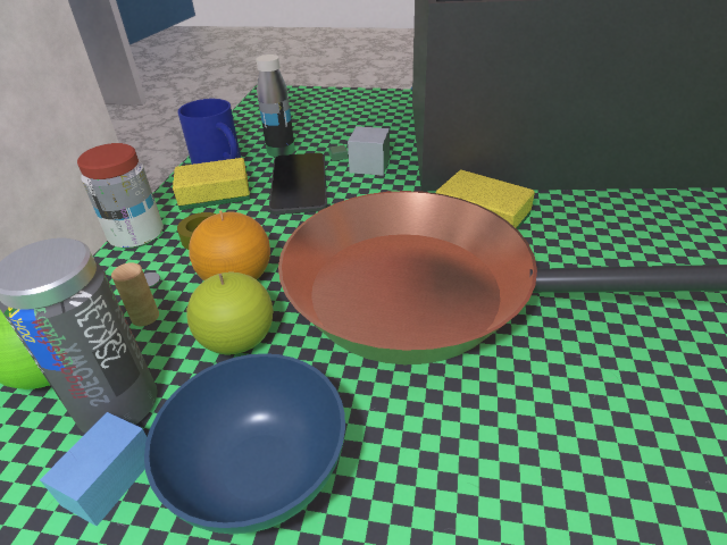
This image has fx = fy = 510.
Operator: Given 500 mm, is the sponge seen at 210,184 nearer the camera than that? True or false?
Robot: False.
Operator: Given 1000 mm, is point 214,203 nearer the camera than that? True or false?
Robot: True.
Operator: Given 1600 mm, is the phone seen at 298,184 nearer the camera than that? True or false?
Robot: True.
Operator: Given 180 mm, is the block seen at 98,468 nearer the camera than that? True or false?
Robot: False.
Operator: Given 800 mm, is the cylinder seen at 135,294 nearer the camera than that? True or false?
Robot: True.
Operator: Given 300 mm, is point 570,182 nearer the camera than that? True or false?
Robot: False.
